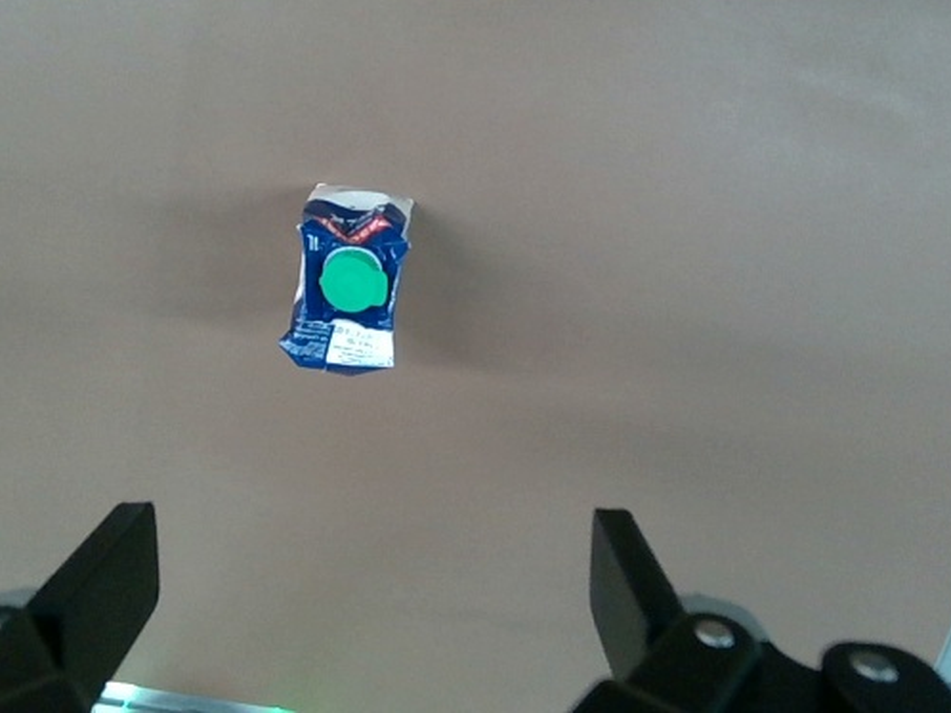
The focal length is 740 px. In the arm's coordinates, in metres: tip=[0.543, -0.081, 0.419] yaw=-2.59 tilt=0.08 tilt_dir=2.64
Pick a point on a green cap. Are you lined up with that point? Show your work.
Green cap: pixel (352, 278)
Where the gripper would land: (388, 294)
Gap right in the picture: about -0.019 m
Gap up in the picture: about 0.008 m
Picture right, in the arm's axes = (cos(yaw), sin(yaw)) = (cos(-2.59), sin(-2.59)) = (-0.852, -0.524)
Picture up, in the arm's axes = (-sin(yaw), cos(yaw)) = (0.524, -0.852)
Move = gap right * picture right + gap up * picture up = -0.019 * (-0.852, -0.524) + 0.008 * (0.524, -0.852) = (0.020, 0.003) m
Target = tip + move = (0.543, -0.081) + (0.020, 0.003) = (0.563, -0.078) m
Distance to move = sqrt(0.020^2 + 0.003^2) = 0.02022 m
Lined up (within 0.02 m)? 0.02022 >= 0.02, so no
